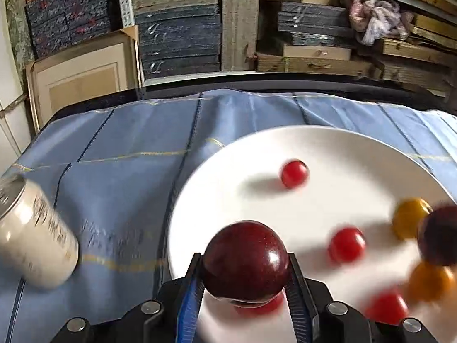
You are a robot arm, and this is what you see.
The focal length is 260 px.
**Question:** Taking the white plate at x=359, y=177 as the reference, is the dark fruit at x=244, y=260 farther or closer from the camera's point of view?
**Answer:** closer

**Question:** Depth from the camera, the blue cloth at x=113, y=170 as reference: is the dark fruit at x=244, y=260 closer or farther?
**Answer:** closer

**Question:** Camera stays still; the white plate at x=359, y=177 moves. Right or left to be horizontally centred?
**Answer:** left

